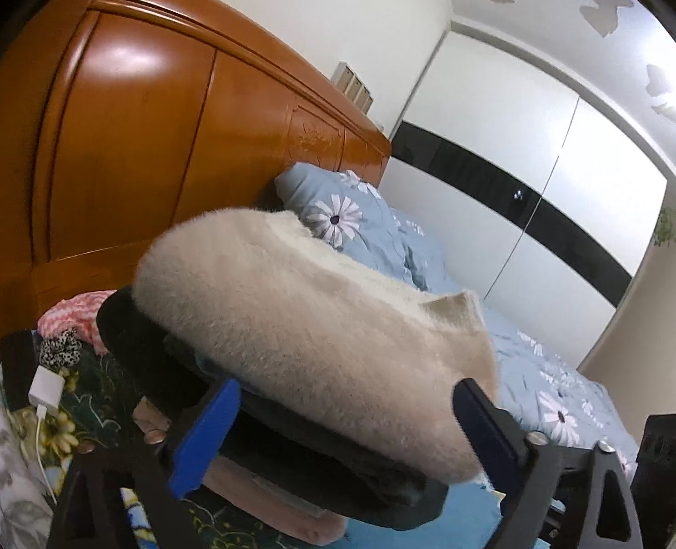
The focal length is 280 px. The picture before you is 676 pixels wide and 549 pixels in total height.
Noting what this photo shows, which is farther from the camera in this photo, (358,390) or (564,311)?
(564,311)

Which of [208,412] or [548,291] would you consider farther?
[548,291]

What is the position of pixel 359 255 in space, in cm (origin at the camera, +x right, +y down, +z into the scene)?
(5.1, -4.4, 65.5)

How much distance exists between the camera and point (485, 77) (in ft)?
4.602

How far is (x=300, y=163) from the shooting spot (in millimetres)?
657

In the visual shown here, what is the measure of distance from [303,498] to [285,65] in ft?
2.627

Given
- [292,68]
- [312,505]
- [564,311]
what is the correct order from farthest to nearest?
[564,311], [292,68], [312,505]

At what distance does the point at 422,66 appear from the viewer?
152.3 cm

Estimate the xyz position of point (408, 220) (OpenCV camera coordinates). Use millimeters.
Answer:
(366, -289, 1424)

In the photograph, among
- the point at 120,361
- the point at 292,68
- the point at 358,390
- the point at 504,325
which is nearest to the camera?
the point at 358,390

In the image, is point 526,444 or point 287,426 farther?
point 287,426

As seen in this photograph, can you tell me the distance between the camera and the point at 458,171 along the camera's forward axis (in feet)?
5.406

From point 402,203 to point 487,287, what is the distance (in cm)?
81.6

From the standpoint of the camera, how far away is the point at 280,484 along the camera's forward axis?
18.1 centimetres

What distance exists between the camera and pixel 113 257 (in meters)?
0.381

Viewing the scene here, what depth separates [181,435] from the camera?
68 mm

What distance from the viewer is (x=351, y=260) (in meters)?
0.341

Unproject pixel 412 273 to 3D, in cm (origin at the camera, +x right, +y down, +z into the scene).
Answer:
(25.5, -0.4, 94.3)

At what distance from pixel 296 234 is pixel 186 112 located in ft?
1.081

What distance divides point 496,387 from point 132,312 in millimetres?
353

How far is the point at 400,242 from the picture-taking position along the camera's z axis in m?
0.868

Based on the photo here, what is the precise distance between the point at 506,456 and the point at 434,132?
198.8 cm

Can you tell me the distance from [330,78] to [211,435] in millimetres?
1195
